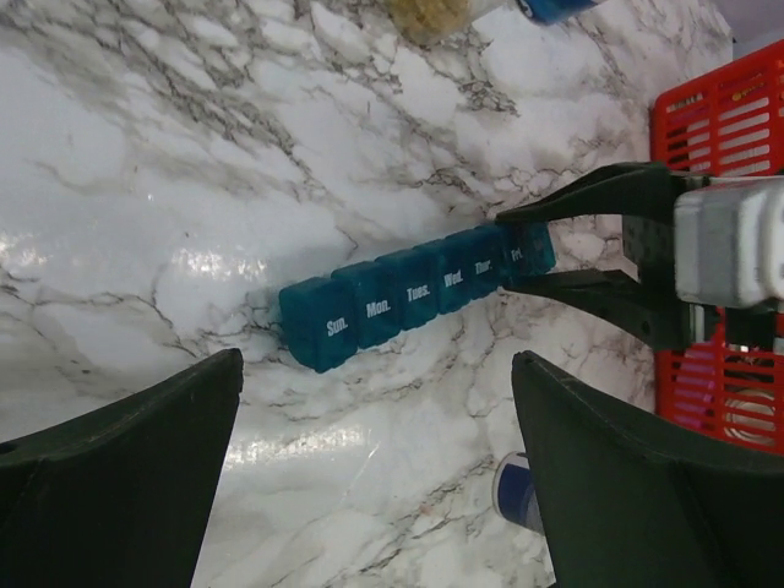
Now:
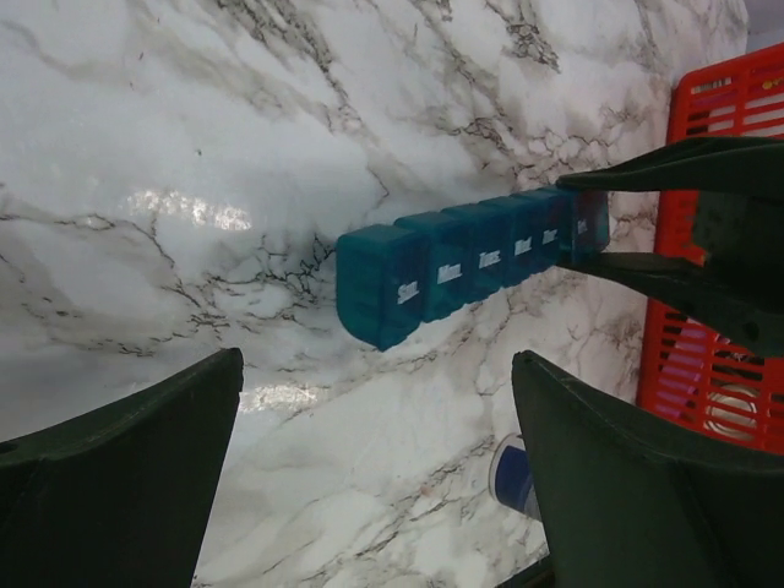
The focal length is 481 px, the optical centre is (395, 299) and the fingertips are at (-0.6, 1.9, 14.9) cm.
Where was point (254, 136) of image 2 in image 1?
[231, 216]
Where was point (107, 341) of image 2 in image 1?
[122, 390]
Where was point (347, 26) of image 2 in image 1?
[305, 115]
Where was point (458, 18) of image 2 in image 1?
[409, 89]
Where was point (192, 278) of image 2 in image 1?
[189, 335]
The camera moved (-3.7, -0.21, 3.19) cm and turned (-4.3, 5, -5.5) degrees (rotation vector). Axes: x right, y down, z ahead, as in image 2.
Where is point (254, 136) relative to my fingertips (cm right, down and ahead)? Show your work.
Match in image 1: (231, 216)
Lens distortion: small
Corrected for the turn = (231, 216) rotated by (4.3, -5, 5.5) degrees = (190, 156)
Disparity in x = 190 − 254 = -64 px
Pixels from centre = 190 − 395 = -205 px
Depth = (focal length × move right − pixels from centre × move ahead) ÷ disparity = (481 × (-3.7) − (-205) × 3.19) ÷ (-64) = (-1779.7 − (-653.95)) ÷ (-64) = -1125.75 ÷ (-64) = 17.6 cm
Right of the camera = (x − centre x) × depth ÷ focal length = (254 − 395) × 17.6 ÷ 481 = -5.2 cm
Down from the camera = (y − centre y) × depth ÷ focal length = (136 − 299) × 17.6 ÷ 481 = -6.0 cm
Offset = (right, down, depth) − fingertips = (-5.2, -6.0, 17.6) − (-0.6, 1.9, 14.9) = (-4.6, -7.9, 2.7) cm
Between the fingers? no
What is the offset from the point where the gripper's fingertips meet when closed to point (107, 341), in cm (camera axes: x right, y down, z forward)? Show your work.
Match in image 1: (122, 390)
Lens distortion: small
Corrected for the turn = (122, 390) rotated by (4.3, -5, 5.5) degrees = (60, 327)
Disparity in x = 60 − 107 = -47 px
Pixels from centre = 60 − 395 = -335 px
Depth = (focal length × move right − pixels from centre × move ahead) ÷ disparity = (481 × (-3.7) − (-335) × 3.19) ÷ (-47) = (-1779.7 − (-1068.65)) ÷ (-47) = -711.05 ÷ (-47) = 15.1 cm
Right of the camera = (x − centre x) × depth ÷ focal length = (107 − 395) × 15.1 ÷ 481 = -9.0 cm
Down from the camera = (y − centre y) × depth ÷ focal length = (341 − 299) × 15.1 ÷ 481 = 1.3 cm
Offset = (right, down, depth) − fingertips = (-9.0, 1.3, 15.1) − (-0.6, 1.9, 14.9) = (-8.4, -0.6, 0.2) cm
Between the fingers? no
